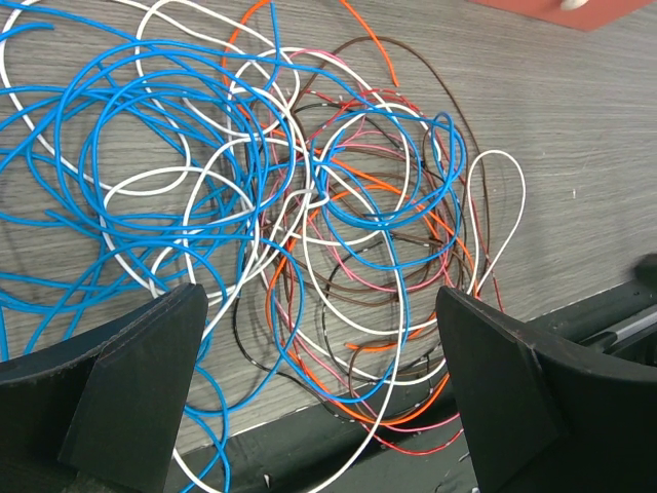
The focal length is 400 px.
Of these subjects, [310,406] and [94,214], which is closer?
[94,214]

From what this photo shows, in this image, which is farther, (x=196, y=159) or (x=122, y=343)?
(x=196, y=159)

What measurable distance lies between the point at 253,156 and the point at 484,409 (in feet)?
0.48

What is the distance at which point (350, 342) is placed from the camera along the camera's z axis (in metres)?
0.23

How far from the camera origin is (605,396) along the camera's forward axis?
61 mm

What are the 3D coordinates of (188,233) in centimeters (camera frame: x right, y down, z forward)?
(-6.0, -0.6, 17.1)

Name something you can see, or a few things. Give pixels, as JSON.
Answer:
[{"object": "tangled thin coloured cables", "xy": [313, 193]}]

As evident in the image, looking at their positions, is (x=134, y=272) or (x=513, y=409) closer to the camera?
(x=513, y=409)

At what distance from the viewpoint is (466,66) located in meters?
0.30

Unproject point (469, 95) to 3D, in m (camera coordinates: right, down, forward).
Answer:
(0.105, -0.115, 0.299)

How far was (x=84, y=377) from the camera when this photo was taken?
0.07 meters

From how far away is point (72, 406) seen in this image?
0.07 meters

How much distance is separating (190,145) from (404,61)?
6.22 inches

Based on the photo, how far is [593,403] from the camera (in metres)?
0.06

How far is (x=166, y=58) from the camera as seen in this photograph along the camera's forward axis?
0.629 ft

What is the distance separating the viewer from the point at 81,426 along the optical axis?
0.07 m

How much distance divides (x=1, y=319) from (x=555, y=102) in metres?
0.41

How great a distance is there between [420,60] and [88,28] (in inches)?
7.83
